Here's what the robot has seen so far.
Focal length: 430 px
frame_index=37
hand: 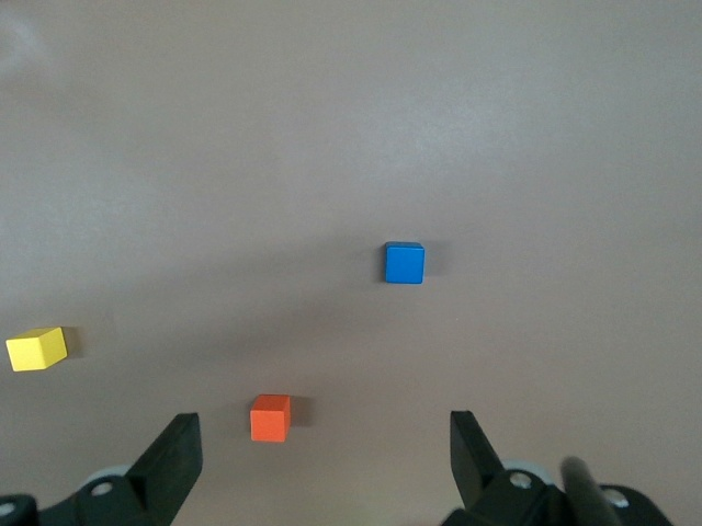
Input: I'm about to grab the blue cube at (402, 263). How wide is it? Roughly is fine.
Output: I'd estimate 2 inches.
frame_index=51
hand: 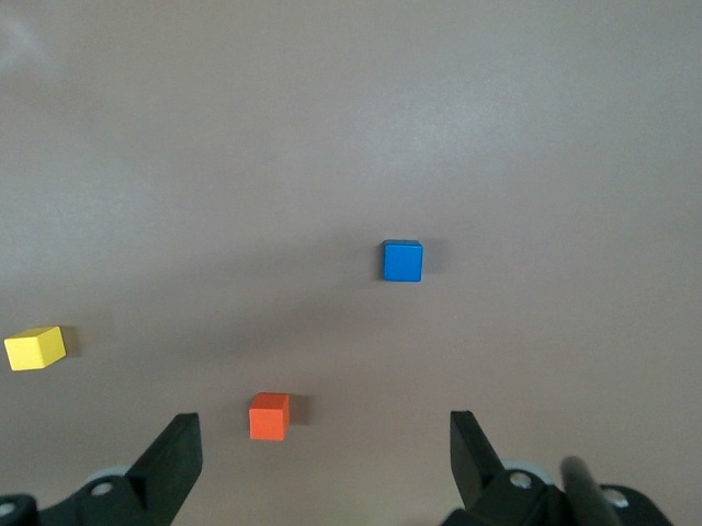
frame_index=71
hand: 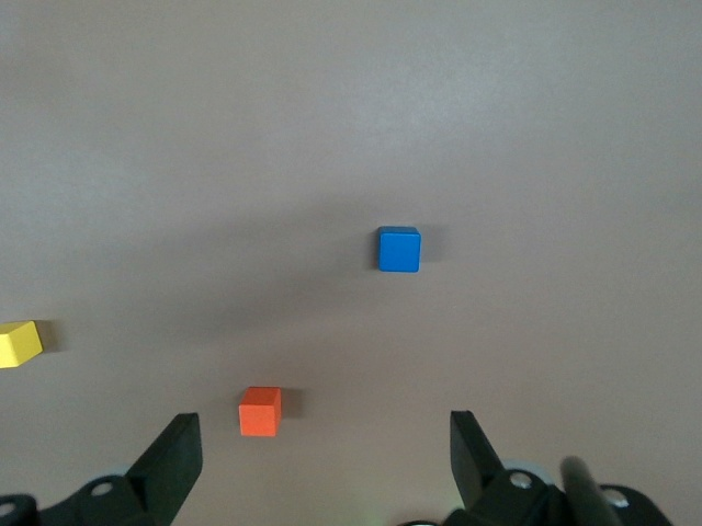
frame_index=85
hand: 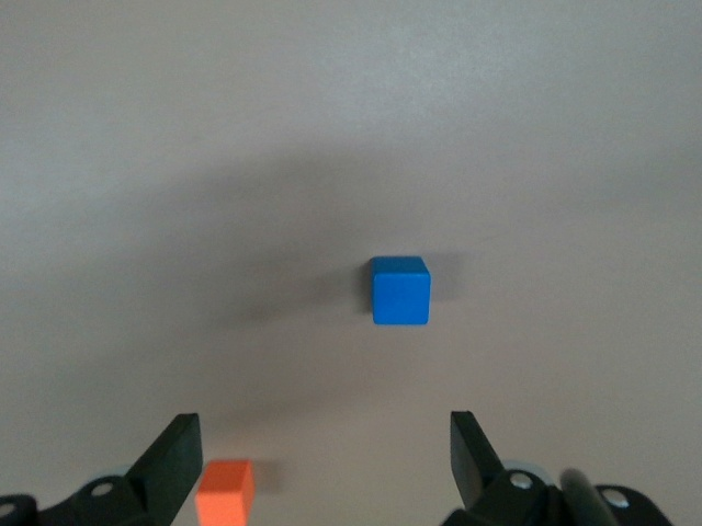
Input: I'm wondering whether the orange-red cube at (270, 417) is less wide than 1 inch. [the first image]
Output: No.
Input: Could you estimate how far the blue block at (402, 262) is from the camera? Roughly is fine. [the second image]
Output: Its depth is about 22 inches.
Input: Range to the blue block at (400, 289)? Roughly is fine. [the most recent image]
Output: It's roughly 15 inches from the lens.
